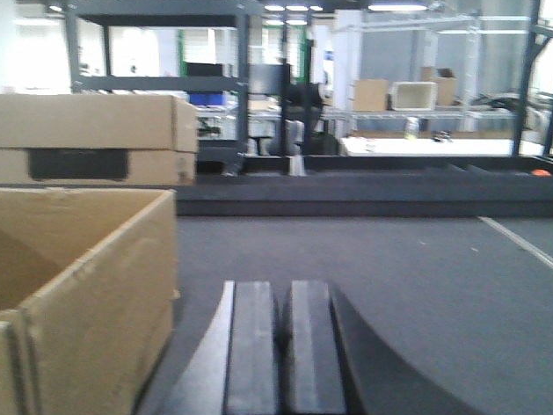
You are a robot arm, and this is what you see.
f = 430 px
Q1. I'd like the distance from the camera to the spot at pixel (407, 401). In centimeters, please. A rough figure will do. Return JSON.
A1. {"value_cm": 7}

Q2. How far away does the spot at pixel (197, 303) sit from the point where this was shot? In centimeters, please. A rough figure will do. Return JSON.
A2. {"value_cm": 65}

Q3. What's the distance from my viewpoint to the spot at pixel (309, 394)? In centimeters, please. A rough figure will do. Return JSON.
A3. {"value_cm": 7}

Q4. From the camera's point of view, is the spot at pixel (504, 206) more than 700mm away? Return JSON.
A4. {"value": true}

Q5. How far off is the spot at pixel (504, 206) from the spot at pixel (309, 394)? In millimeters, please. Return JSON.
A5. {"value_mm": 1096}

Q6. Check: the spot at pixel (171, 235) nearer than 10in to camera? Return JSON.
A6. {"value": false}

